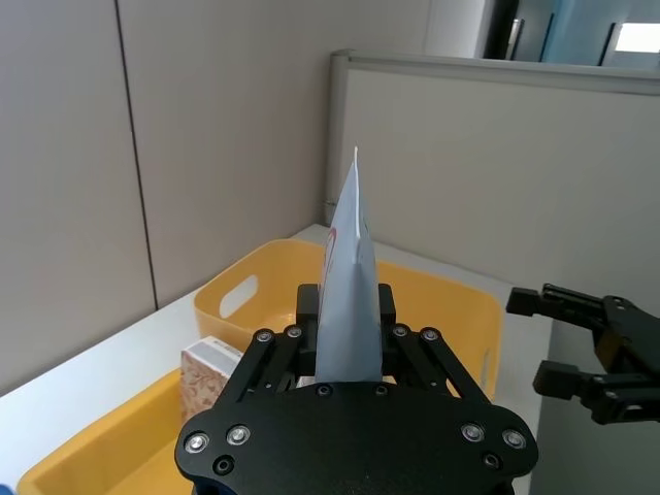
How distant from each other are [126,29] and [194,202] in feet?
0.77

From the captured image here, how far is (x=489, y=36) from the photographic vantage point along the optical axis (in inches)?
64.36

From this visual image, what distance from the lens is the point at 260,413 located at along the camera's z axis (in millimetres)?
112

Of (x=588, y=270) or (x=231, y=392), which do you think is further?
(x=588, y=270)

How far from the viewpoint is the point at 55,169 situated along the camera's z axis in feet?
1.33

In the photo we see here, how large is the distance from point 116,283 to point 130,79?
0.809 feet

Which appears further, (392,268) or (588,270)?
(588,270)

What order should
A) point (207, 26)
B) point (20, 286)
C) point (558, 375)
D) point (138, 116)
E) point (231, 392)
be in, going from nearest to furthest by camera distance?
1. point (231, 392)
2. point (558, 375)
3. point (20, 286)
4. point (138, 116)
5. point (207, 26)

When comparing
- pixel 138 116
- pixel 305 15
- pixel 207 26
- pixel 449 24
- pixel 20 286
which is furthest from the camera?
pixel 449 24

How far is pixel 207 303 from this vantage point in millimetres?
428

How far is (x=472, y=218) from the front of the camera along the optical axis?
0.74 m

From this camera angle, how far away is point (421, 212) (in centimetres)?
78.6

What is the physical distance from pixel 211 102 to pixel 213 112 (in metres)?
0.01

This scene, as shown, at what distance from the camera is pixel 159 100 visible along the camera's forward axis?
0.48 m

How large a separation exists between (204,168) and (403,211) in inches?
15.64

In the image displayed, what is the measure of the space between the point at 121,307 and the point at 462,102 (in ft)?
1.99

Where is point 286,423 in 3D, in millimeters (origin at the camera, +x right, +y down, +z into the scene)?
(-11, 47, 109)

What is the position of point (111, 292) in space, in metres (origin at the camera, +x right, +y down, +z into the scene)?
(-0.276, 0.056, 0.513)

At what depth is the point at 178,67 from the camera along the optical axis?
49.3 centimetres

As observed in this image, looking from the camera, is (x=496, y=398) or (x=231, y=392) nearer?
(x=231, y=392)

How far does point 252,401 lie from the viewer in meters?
0.12

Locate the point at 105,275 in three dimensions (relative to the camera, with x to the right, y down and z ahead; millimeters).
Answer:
(-276, 34, 498)

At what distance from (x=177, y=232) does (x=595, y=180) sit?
629 millimetres
